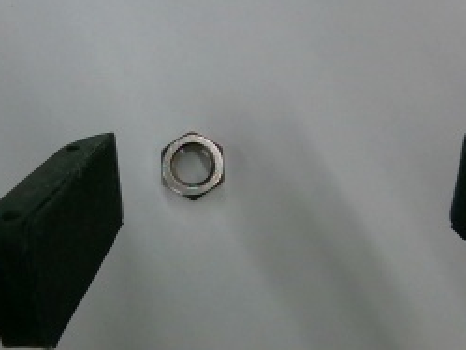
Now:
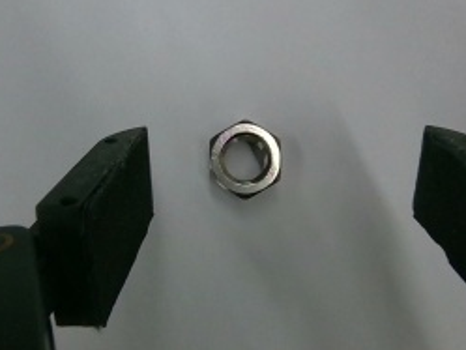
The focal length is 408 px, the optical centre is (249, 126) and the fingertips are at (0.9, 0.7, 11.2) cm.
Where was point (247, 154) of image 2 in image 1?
[194, 161]
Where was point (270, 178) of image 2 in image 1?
[214, 181]
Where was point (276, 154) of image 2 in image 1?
[219, 160]
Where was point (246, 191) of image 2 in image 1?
[194, 193]
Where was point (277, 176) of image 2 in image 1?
[221, 179]
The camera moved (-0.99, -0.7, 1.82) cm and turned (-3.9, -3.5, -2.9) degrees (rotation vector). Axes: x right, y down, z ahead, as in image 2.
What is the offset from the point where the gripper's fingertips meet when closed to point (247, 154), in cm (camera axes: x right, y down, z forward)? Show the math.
Same point in image 1: (194, 161)
Lens distortion: small
Corrected for the turn = (194, 161) rotated by (3.9, 3.5, 2.9) degrees = (218, 131)
Disparity in x = 218 - 247 = -29 px
Pixels from centre = 218 - 249 = -31 px
Depth = (focal length * move right - pixels from centre * move ahead) / disparity = (408 * (-0.99) - (-31) * 1.82) / (-29) = (-403.92 - (-56.42)) / (-29) = -347.5 / (-29) = 12.0 cm
Right of the camera = (x - centre x) * depth / focal length = (247 - 249) * 12.0 / 408 = -0.1 cm
Down from the camera = (y - centre y) * depth / focal length = (154 - 126) * 12.0 / 408 = 0.8 cm
From the fingertips = (right, down, depth) - fingertips = (-0.1, 0.8, 12.0) - (0.9, 0.7, 11.2) = (-1.0, 0.1, 0.8) cm
Between the fingers? maybe
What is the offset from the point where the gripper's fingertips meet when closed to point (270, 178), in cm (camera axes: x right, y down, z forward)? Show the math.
Same point in image 1: (214, 181)
Lens distortion: small
Corrected for the turn = (214, 181) rotated by (3.9, 3.5, 2.9) degrees = (237, 152)
Disparity in x = 237 - 270 = -33 px
Pixels from centre = 237 - 249 = -12 px
Depth = (focal length * move right - pixels from centre * move ahead) / disparity = (408 * (-0.99) - (-12) * 1.82) / (-33) = (-403.92 - (-21.84)) / (-33) = -382.08 / (-33) = 11.6 cm
Right of the camera = (x - centre x) * depth / focal length = (270 - 249) * 11.6 / 408 = 0.6 cm
Down from the camera = (y - centre y) * depth / focal length = (178 - 126) * 11.6 / 408 = 1.5 cm
From the fingertips = (right, down, depth) - fingertips = (0.6, 1.5, 11.6) - (0.9, 0.7, 11.2) = (-0.3, 0.8, 0.4) cm
Between the fingers? yes
